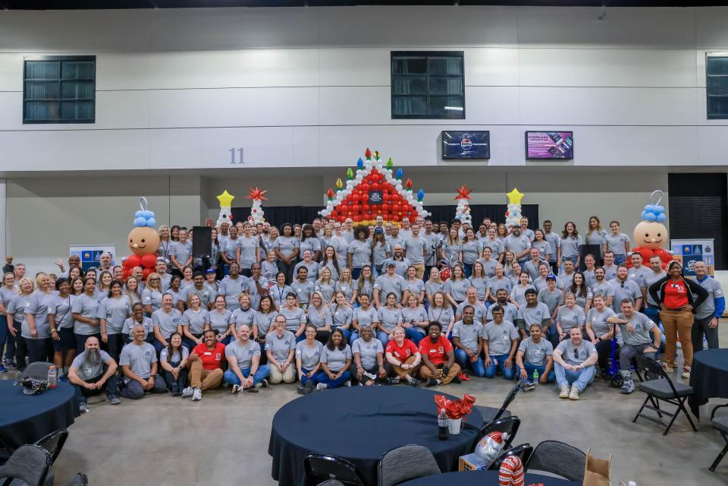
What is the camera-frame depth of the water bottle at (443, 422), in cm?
378.3
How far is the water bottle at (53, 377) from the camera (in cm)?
498.8
